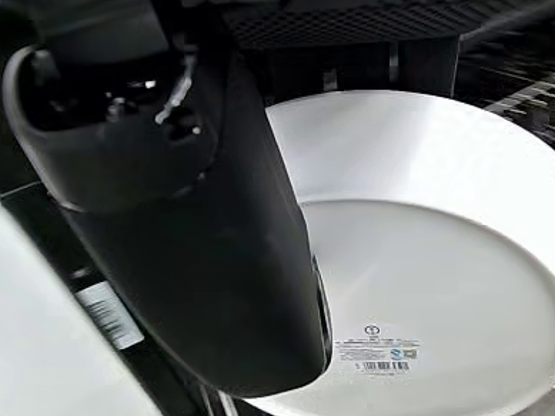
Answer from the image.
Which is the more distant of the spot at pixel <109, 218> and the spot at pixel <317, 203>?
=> Farther: the spot at pixel <317, 203>
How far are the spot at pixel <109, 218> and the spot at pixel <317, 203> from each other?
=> Roughly 5.8 centimeters.
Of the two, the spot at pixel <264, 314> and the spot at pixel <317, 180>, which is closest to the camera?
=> The spot at pixel <264, 314> is closer.
